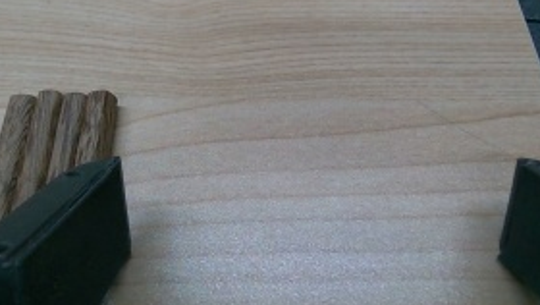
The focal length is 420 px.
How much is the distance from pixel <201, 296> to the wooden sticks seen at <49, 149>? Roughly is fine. About 2in, straight-line.
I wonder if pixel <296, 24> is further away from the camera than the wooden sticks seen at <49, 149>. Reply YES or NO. YES.
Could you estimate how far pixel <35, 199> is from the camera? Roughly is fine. Approximately 3in.
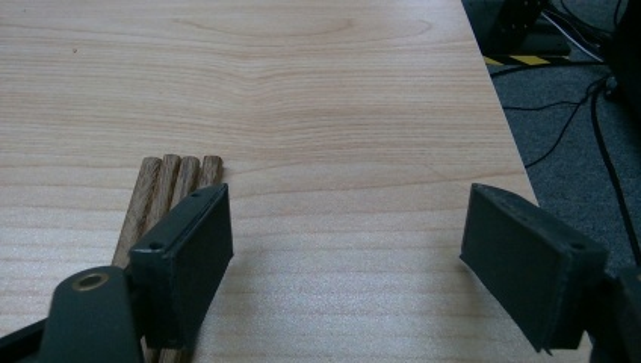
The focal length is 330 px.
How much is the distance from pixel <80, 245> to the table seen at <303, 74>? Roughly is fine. About 4in, straight-line.
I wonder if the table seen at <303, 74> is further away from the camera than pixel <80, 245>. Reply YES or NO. YES.
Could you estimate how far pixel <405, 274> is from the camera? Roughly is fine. Approximately 4in.
